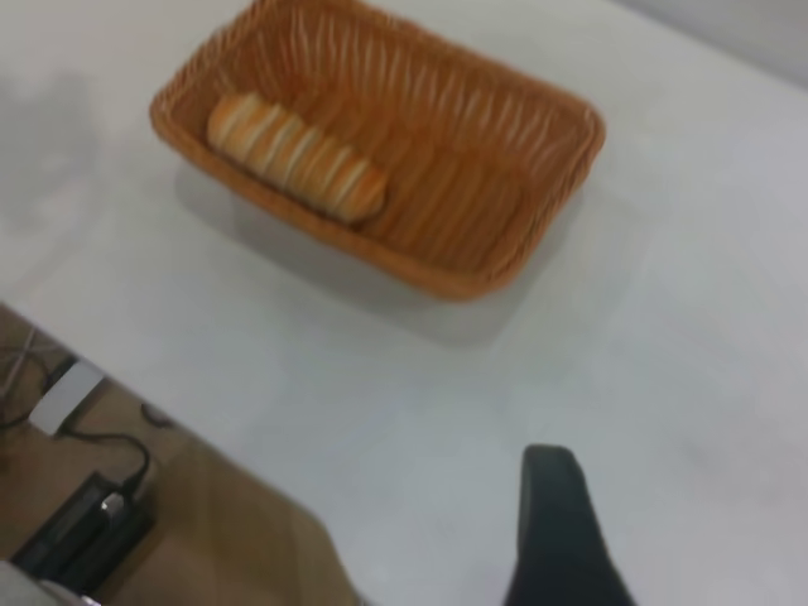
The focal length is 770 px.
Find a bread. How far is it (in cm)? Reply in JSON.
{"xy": [297, 154], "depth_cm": 57.1}
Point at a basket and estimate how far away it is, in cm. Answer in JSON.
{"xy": [505, 152], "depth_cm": 62.5}
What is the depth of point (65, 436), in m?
1.39
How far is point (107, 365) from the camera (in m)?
0.56
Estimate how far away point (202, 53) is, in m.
0.57
